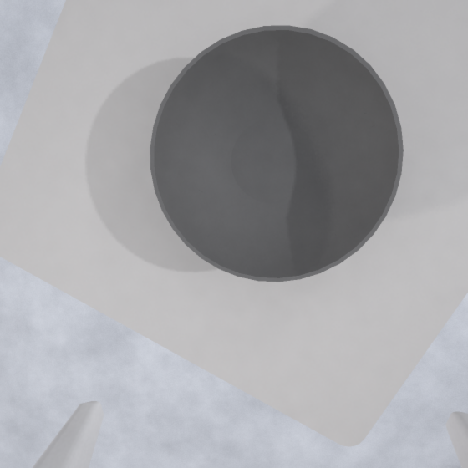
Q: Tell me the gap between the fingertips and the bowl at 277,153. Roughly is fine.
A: 26 centimetres.
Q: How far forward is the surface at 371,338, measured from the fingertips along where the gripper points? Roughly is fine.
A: 19 centimetres.
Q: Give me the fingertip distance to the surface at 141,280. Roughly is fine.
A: 28 centimetres.
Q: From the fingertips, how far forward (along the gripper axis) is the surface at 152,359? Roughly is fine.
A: 19 centimetres.
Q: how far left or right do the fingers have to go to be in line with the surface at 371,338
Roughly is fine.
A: 11 centimetres right.
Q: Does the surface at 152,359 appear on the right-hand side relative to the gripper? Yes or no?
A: No.
